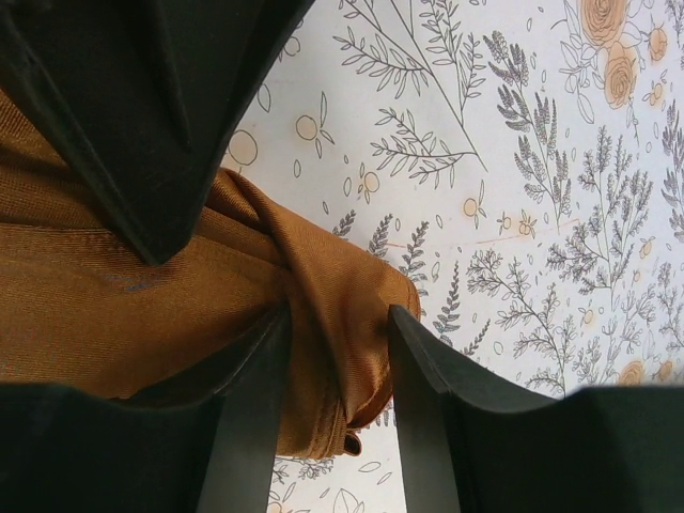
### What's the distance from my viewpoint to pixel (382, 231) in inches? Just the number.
6.8

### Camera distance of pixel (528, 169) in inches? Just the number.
8.2

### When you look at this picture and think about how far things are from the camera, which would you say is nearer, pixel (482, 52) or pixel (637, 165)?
pixel (482, 52)

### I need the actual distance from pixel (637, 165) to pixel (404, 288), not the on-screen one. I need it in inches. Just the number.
7.6

